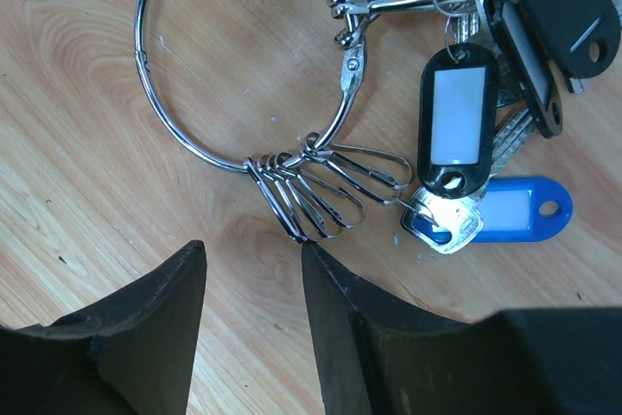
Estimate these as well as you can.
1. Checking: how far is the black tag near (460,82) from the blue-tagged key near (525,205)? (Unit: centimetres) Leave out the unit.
4.7
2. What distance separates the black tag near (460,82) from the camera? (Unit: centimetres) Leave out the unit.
11.4
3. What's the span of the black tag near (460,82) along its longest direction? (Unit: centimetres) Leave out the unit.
4.9
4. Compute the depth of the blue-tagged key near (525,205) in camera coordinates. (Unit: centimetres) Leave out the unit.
12.2
